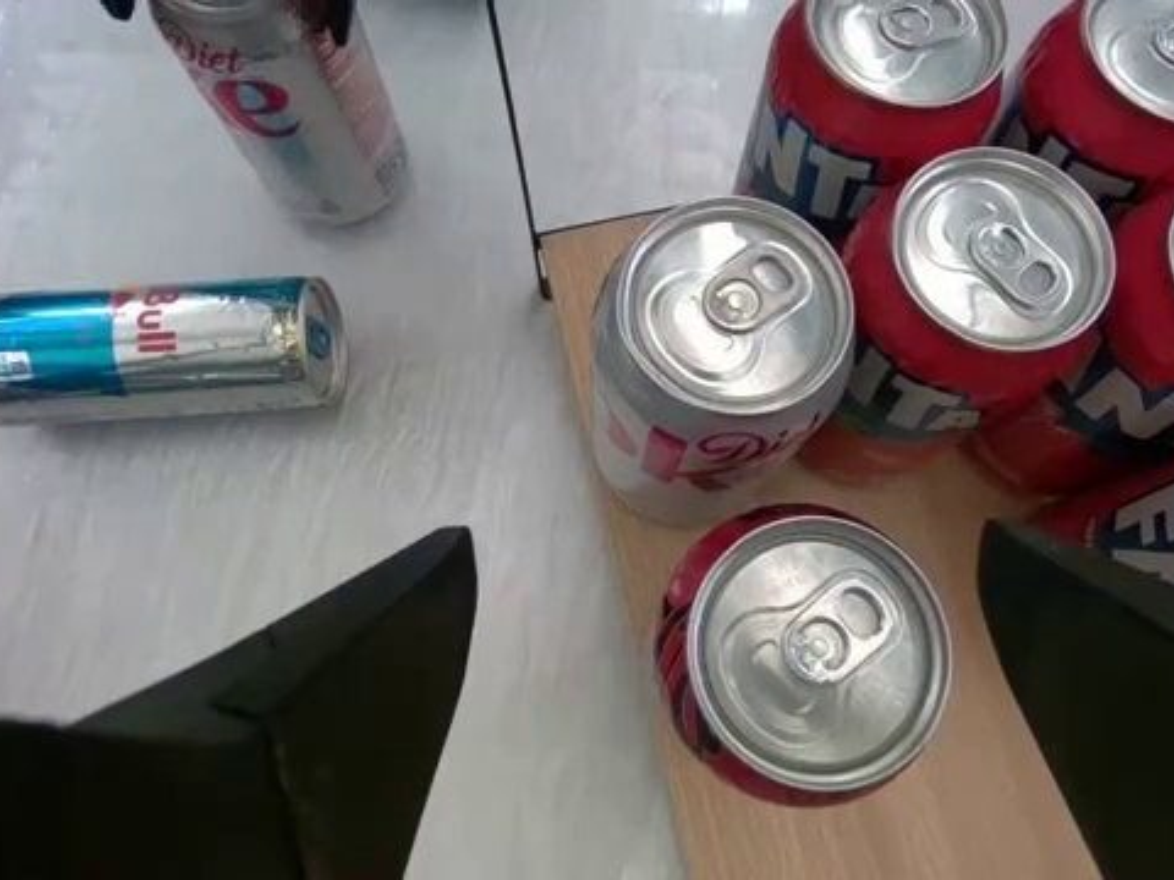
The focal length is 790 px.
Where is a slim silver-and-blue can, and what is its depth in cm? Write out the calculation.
Pixel: (211, 345)
Opposite edges: (137, 288), (145, 417)
Size in pixels = sqrt((145 - 137)^2 + (417 - 288)^2) = 129 px
Actual size ≈ 5.0 cm
Depth = focal length * actual size / size in pixels = 790 * 5.0 / 129 = 30.6 cm
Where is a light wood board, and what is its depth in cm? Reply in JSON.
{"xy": [967, 820], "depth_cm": 26.6}
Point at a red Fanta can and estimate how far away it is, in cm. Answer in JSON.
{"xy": [1150, 84], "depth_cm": 20.3}
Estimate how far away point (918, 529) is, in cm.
29.2
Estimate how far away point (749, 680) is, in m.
0.157
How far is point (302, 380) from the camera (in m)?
0.302
